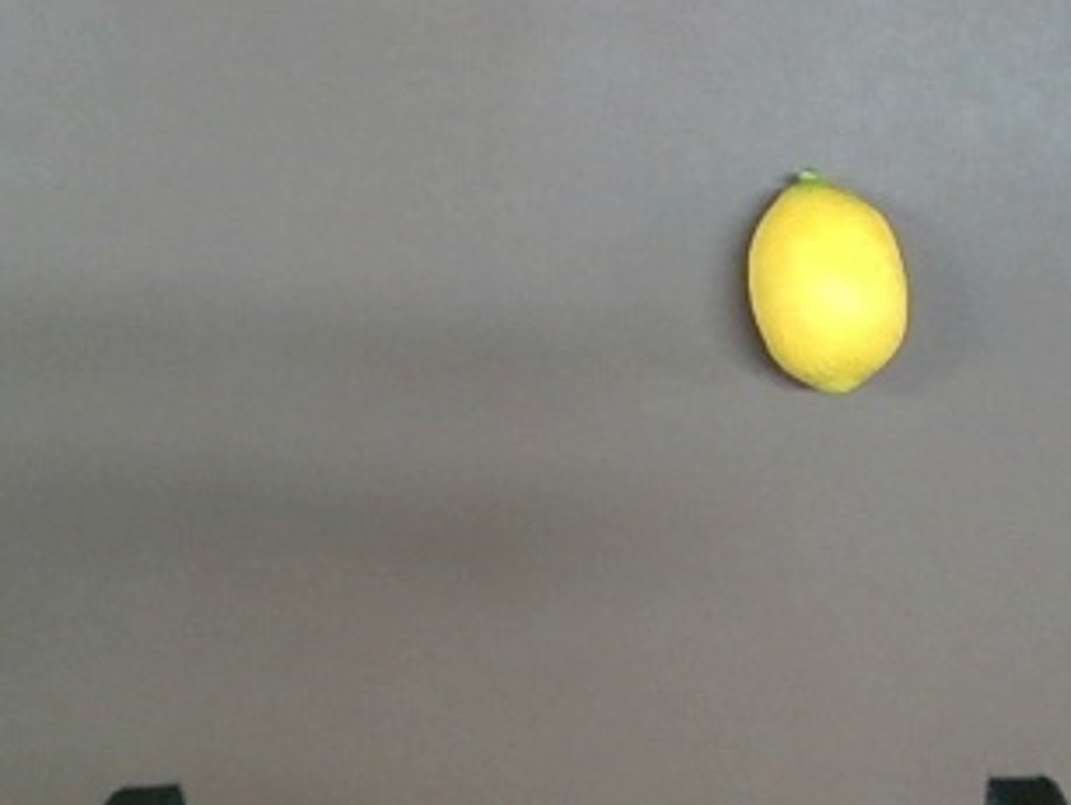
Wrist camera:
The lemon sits 21.4 inches from the camera.
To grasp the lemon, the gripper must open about 2.5 inches.
